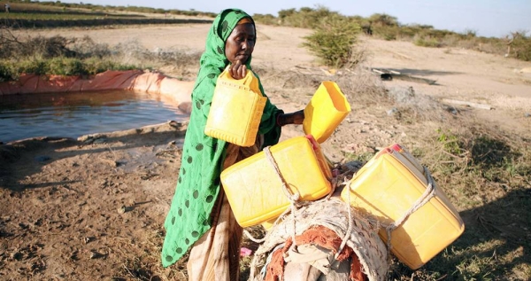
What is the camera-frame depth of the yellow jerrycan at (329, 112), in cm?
177.7
